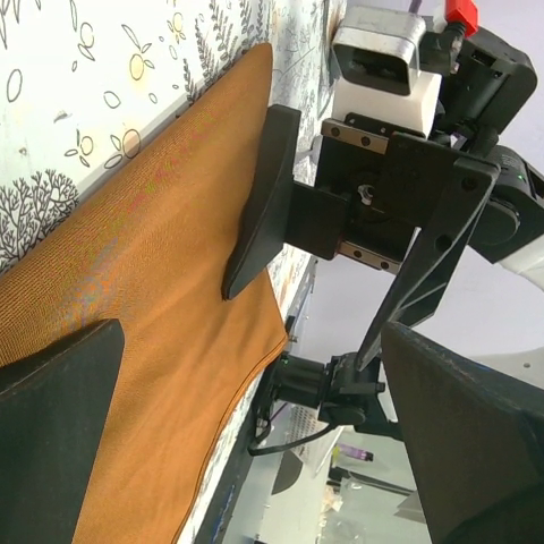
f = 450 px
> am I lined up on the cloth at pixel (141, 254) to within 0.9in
No.
